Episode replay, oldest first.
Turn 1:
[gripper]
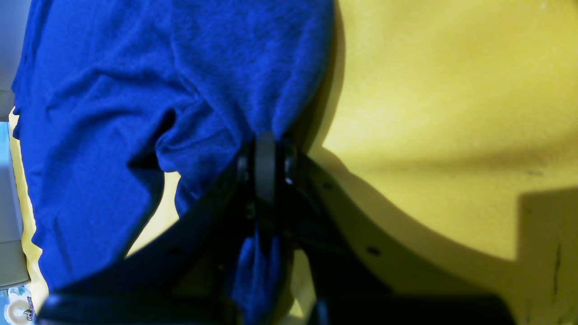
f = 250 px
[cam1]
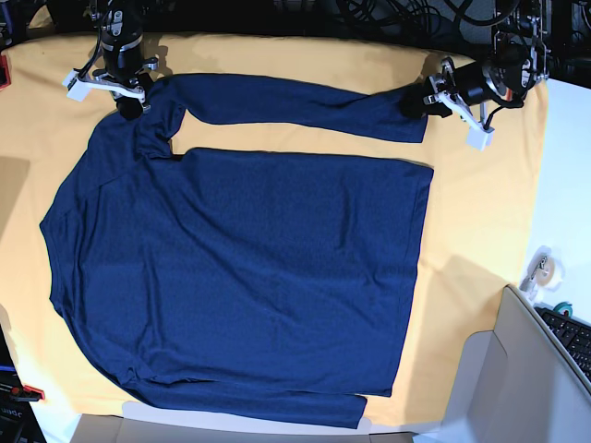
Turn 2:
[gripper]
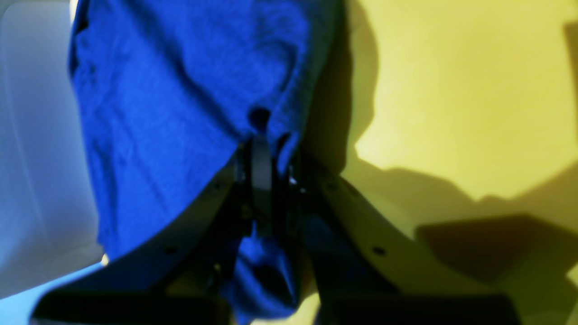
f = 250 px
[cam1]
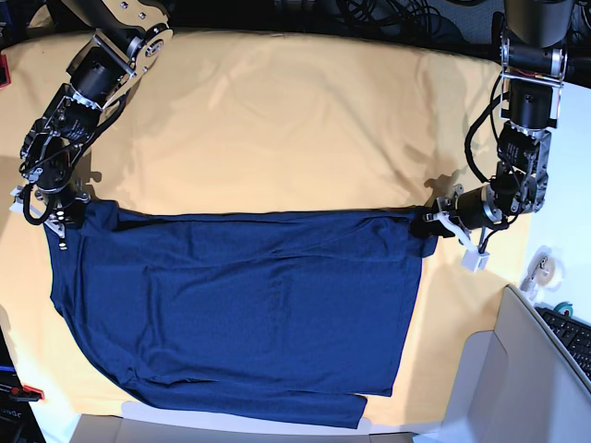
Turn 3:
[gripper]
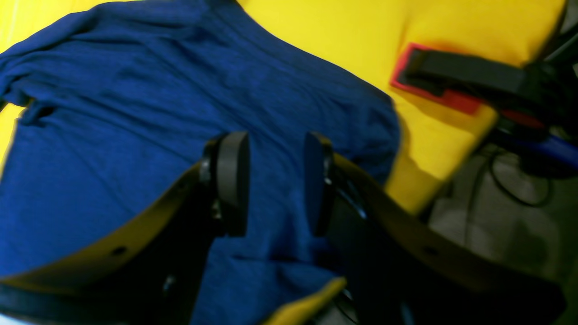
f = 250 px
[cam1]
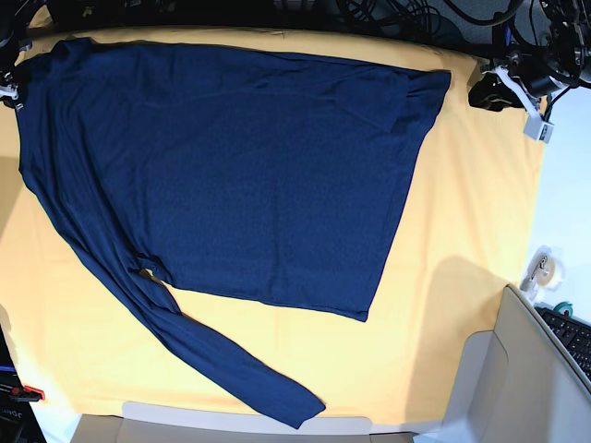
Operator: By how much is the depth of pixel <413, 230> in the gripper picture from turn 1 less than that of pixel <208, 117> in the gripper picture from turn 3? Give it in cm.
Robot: 13.3cm
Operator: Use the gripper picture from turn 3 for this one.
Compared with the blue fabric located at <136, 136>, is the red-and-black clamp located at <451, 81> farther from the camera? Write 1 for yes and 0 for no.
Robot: 0
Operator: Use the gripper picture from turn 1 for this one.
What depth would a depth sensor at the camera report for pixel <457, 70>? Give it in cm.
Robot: 7.8cm
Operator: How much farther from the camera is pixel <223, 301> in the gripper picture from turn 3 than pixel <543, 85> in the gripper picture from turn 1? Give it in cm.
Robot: 14.8cm
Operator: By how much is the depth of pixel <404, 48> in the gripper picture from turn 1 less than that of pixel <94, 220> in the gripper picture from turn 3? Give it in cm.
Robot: 20.8cm
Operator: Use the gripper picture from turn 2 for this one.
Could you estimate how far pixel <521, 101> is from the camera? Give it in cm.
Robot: 7.5cm
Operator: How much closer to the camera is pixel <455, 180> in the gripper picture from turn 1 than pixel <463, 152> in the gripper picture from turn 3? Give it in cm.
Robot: 7.5cm
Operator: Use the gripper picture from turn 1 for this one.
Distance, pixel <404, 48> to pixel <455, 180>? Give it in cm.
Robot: 4.8cm
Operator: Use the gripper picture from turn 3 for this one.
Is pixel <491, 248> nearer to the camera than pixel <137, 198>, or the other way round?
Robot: Pixel <137, 198>
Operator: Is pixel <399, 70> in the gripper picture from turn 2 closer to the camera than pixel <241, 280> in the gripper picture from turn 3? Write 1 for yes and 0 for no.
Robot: 1
